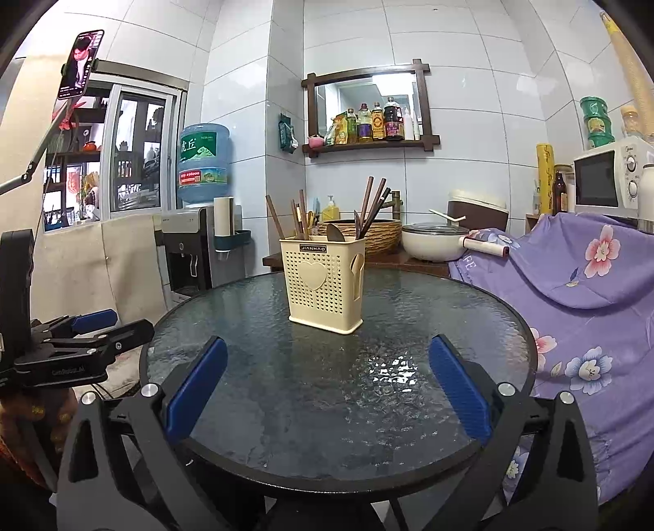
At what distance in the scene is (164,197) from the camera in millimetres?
1124

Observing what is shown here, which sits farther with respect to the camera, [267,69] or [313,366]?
[267,69]

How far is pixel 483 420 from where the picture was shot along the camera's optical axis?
0.200ft

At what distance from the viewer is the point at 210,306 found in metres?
0.56

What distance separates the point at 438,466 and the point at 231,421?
0.21 metres

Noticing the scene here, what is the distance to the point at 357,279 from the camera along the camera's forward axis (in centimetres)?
42.3

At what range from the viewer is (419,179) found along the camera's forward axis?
1239 mm

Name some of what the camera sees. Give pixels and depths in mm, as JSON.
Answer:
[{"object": "white pot", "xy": [433, 243], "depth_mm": 860}]

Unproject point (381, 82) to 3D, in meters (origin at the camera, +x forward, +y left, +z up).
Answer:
(1.178, -0.321, 1.068)

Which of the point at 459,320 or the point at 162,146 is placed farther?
the point at 162,146

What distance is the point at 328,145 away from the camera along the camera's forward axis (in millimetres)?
1293

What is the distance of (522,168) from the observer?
0.99m

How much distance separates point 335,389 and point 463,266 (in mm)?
749

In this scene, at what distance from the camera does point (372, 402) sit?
0.25m

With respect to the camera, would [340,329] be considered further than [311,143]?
No

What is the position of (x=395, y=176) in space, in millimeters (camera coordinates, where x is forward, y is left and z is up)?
(1288, -372, 478)

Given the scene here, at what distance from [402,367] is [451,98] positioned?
1420 millimetres

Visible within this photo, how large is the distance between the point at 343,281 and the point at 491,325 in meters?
0.30
